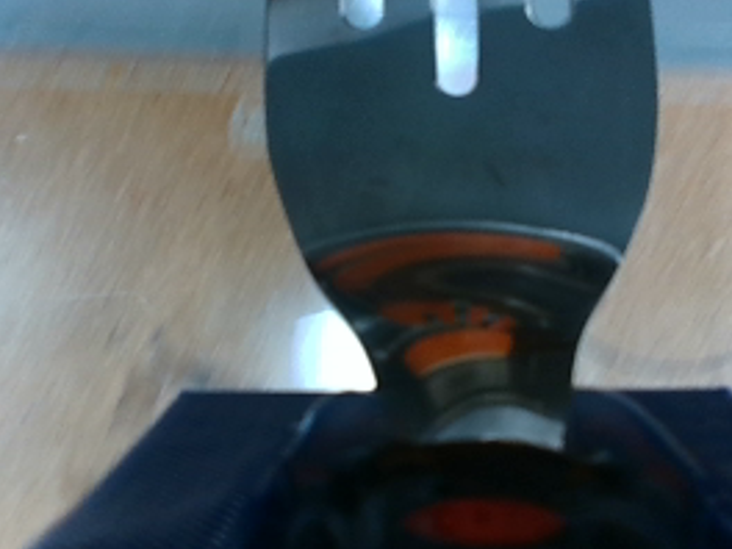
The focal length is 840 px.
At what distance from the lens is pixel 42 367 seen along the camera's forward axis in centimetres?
26.4

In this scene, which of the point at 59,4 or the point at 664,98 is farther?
the point at 664,98

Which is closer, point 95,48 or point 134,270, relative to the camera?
point 95,48

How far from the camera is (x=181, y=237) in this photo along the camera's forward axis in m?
0.27

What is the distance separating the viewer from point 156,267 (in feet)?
0.88

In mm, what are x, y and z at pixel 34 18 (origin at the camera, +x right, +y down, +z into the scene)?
(-74, -58, 194)

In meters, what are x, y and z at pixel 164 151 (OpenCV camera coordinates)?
(-0.062, -0.038, 0.266)

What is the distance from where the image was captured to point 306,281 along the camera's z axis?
0.900 ft

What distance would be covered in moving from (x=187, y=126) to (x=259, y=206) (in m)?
0.03

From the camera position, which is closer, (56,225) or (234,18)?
(234,18)

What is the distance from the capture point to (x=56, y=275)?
0.26m

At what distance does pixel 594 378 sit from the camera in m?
0.29

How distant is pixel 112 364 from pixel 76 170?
0.198ft

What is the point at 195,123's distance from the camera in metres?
0.27

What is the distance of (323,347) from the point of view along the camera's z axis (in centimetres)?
27.6

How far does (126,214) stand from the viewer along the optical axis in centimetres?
26.5

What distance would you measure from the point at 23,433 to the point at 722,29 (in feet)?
0.76

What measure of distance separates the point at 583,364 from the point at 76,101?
0.608ft

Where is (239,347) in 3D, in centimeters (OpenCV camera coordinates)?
(-4.0, 2.3, 27.2)

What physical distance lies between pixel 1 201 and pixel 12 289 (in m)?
0.03

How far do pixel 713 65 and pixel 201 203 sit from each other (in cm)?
15.4
